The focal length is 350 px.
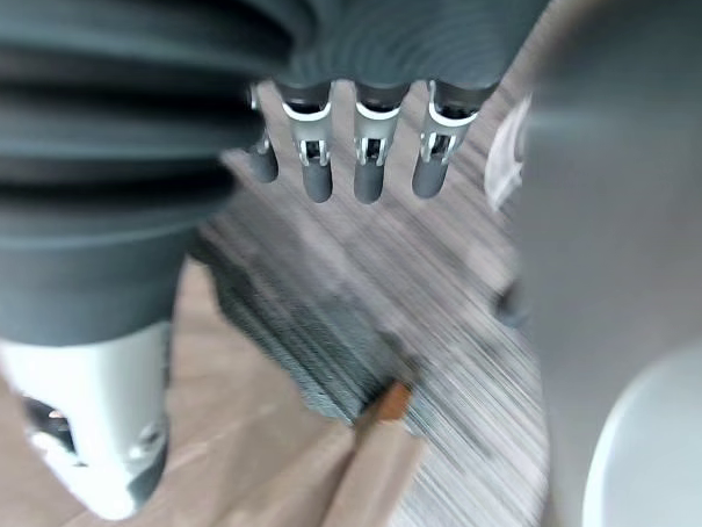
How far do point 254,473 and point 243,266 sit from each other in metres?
0.432

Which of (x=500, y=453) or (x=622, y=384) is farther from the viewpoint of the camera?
(x=500, y=453)

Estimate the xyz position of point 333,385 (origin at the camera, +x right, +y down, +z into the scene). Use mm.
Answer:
(-35, 245, 686)

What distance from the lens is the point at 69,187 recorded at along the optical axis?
1.88 inches

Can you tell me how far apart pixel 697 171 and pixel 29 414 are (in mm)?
191

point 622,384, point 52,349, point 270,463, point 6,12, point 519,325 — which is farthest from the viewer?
point 519,325

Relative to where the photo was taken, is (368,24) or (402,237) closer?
(368,24)

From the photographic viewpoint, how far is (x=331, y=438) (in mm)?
413

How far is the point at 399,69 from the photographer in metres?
0.077

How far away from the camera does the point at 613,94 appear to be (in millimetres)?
155

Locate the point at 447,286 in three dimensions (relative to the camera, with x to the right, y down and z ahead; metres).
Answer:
(0.160, 0.038, 0.584)

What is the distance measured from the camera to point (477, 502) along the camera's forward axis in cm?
62.9

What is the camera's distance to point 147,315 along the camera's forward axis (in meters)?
0.064

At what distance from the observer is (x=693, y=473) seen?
0.092 meters

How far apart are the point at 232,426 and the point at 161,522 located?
10.1 centimetres

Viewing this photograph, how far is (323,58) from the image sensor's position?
70 mm

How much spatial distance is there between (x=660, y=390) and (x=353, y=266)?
1.762 ft

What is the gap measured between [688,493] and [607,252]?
3.20 inches

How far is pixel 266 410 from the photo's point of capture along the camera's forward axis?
1.323 ft

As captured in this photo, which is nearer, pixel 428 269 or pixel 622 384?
pixel 622 384

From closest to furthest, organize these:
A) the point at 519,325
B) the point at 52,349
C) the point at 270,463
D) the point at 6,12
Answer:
the point at 6,12
the point at 52,349
the point at 270,463
the point at 519,325

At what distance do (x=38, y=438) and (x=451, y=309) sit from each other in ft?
1.877

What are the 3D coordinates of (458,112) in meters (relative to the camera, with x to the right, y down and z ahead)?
(0.033, -0.046, 0.111)
